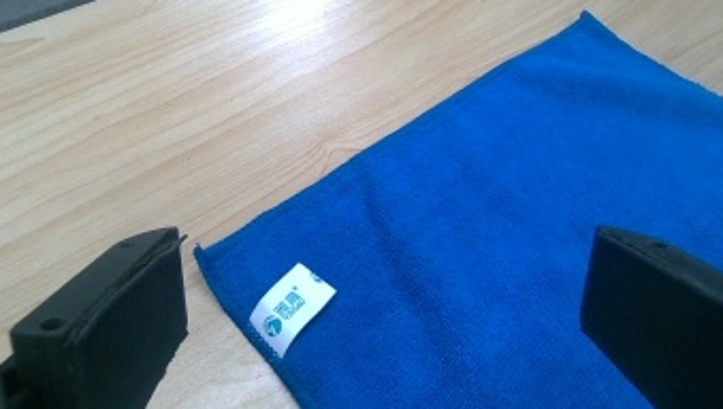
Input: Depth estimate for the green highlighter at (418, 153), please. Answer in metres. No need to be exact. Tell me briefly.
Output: I can't spot any green highlighter.
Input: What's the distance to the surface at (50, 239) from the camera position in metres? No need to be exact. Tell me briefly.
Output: Maybe 0.19 m.
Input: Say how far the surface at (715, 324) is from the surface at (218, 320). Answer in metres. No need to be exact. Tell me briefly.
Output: 0.16 m or so.
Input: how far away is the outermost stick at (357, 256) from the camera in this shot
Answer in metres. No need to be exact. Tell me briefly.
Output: The camera can't see the outermost stick from here.
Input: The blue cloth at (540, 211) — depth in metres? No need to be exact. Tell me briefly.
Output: About 0.23 m from the camera.
